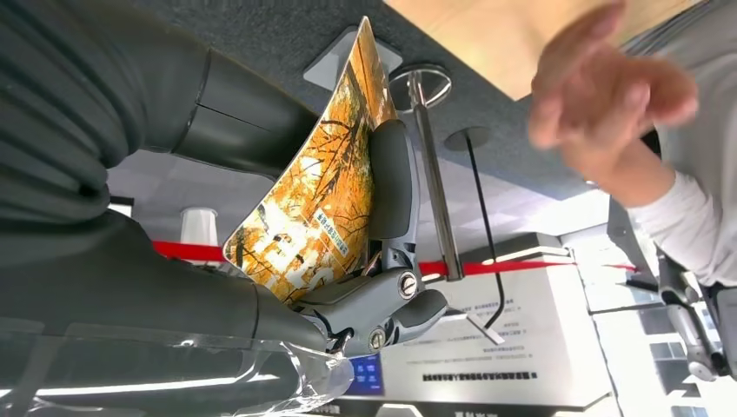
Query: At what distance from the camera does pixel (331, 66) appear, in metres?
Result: Maybe 1.88 meters.
